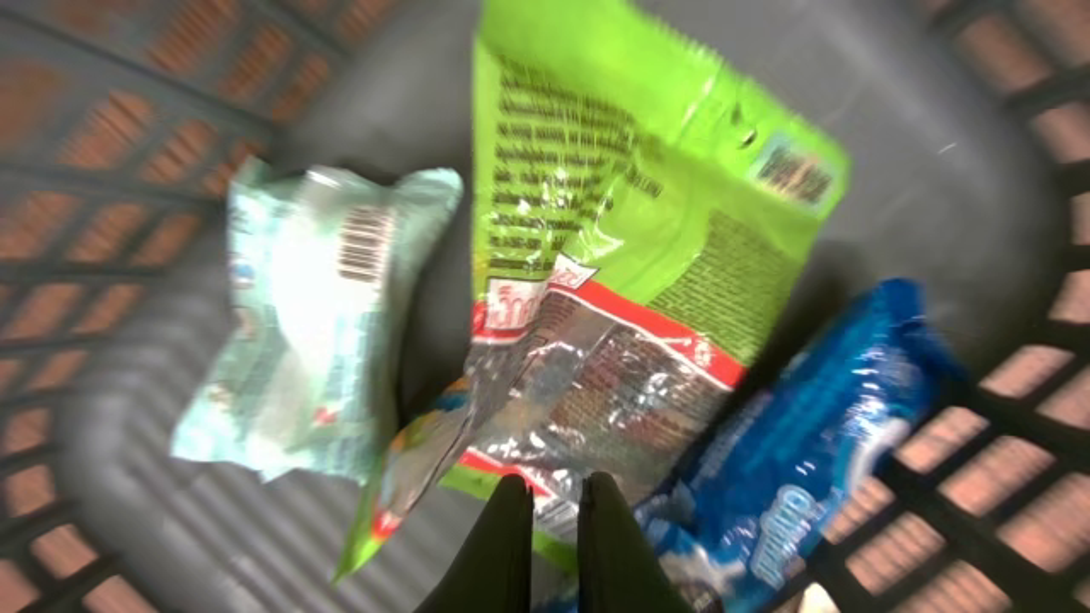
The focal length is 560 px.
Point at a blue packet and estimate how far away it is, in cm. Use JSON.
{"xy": [751, 503], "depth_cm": 17.4}
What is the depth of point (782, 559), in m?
0.17
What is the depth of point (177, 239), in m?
0.21
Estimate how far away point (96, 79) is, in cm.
14.1
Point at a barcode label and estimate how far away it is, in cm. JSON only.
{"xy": [368, 223], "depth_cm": 18.5}
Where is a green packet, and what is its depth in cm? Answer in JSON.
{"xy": [331, 232], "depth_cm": 18.4}
